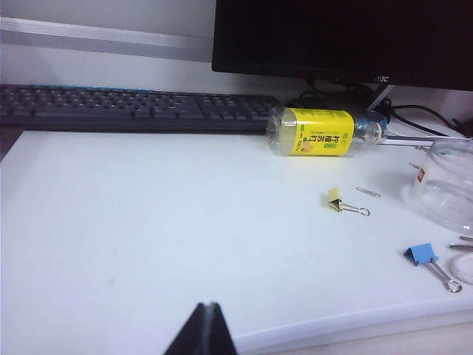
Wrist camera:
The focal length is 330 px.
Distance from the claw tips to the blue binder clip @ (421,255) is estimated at 26.7 cm.
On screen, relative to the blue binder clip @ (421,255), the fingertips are lower.
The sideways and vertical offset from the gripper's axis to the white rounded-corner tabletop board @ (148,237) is 7.1 cm left and 10.1 cm down.
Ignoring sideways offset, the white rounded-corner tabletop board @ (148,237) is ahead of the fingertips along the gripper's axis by 15.8 cm.
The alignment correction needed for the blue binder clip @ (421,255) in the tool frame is 16.6 cm right and 12.6 cm down.
